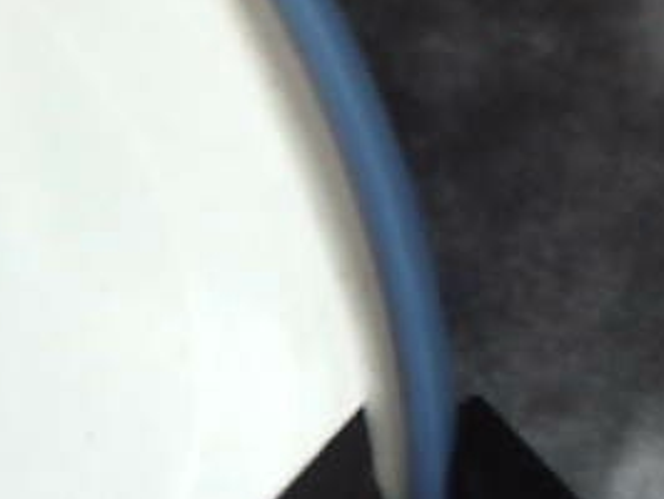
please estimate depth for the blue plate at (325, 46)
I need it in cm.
12 cm
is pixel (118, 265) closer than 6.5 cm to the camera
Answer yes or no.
no
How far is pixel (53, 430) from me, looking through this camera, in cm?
17 cm
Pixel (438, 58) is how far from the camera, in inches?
5 in
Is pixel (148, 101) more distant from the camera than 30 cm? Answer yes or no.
no
